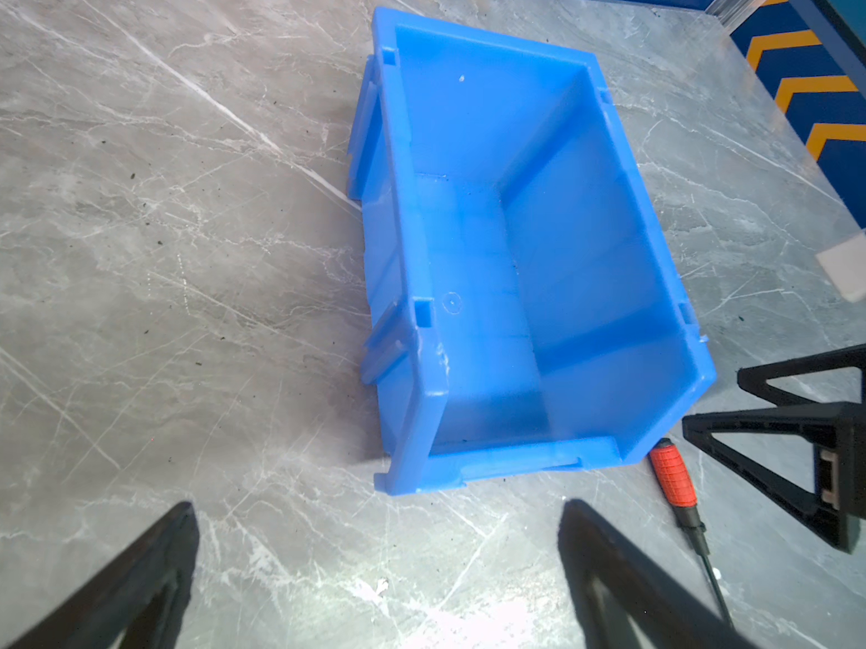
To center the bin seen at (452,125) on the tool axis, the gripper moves 5.4 centimetres to the right and 7.7 centimetres up.
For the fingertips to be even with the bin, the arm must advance 23.8 centimetres.
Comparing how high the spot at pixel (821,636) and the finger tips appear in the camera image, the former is lower.
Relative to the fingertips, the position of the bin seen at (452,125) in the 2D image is higher.
